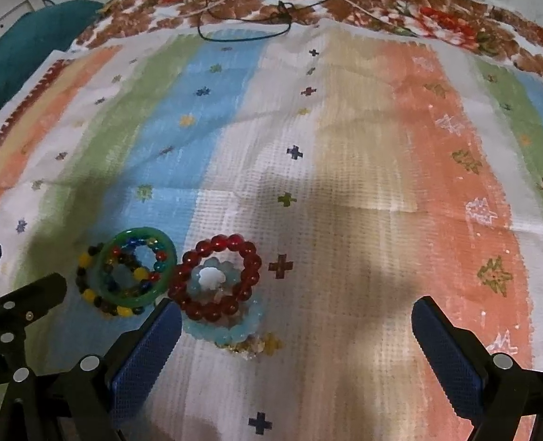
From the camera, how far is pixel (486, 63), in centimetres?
38.3 cm
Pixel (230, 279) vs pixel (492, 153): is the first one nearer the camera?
yes
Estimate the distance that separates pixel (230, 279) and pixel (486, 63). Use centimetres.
58.7 cm
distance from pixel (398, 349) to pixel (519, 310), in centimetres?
12.2 cm
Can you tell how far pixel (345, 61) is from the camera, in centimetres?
36.6 cm
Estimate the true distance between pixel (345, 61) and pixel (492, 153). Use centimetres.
23.9 cm
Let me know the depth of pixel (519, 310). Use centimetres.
17.0 cm
